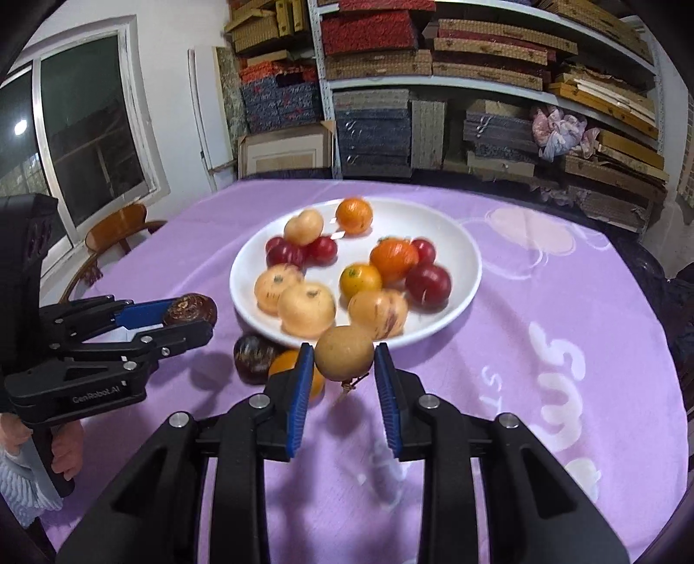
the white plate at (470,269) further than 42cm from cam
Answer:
Nope
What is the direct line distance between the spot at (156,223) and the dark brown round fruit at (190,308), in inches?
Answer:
38.7in
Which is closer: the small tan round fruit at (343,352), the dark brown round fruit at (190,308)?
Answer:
The small tan round fruit
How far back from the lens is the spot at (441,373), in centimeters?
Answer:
18.7cm
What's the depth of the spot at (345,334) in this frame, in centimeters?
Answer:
12.2cm
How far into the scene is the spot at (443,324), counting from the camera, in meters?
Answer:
0.180m
